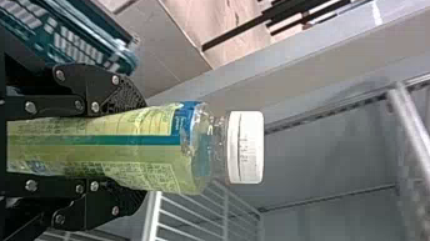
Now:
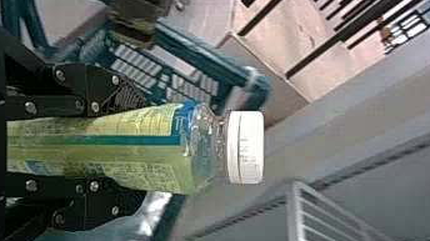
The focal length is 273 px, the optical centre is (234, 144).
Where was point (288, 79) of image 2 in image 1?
[203, 51]
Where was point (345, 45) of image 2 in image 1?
[268, 31]
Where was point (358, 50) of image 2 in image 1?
[279, 38]
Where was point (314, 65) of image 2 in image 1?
[233, 42]
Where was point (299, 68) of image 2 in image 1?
[217, 42]
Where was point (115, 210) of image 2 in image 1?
on the gripper
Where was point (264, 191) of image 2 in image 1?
hidden
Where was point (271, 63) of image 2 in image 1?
[189, 31]
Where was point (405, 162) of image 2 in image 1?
hidden
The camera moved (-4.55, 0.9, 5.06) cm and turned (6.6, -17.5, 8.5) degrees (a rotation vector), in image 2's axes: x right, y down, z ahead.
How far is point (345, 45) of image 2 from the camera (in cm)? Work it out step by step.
In image 1: (268, 31)
Lens distortion: small
With the camera's turn undone = (268, 31) rotated by (-6.6, 17.5, -8.5) degrees = (339, 49)
Shift in x = 339 - 345 = -6 px, too small to triangulate
Depth by eye: about 267.4 cm
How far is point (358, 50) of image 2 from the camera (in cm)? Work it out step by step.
In image 1: (279, 38)
Lens distortion: small
With the camera's turn undone = (279, 38) rotated by (-6.6, 17.5, -8.5) degrees = (353, 53)
Shift in x = 353 - 358 = -5 px, too small to triangulate
Depth by eye: about 312.7 cm
